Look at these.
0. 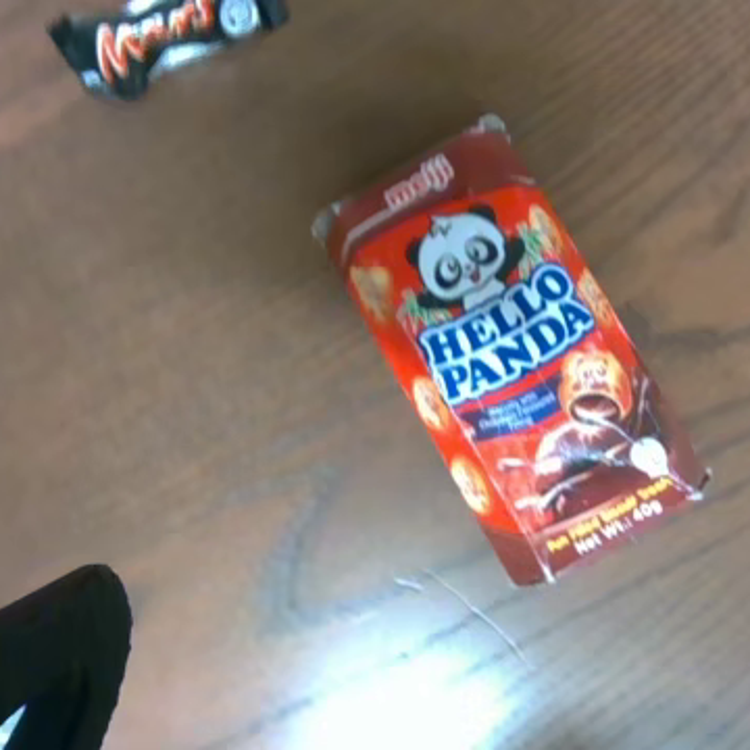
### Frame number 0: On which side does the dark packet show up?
left

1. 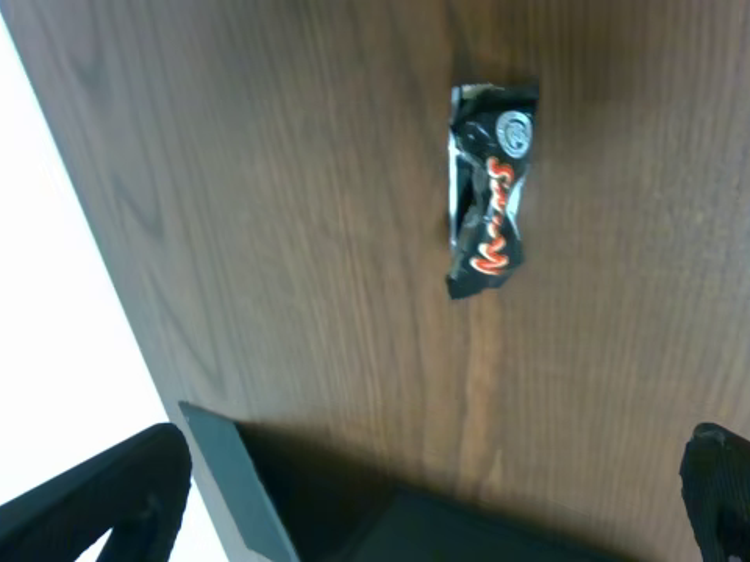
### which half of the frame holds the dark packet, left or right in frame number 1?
right

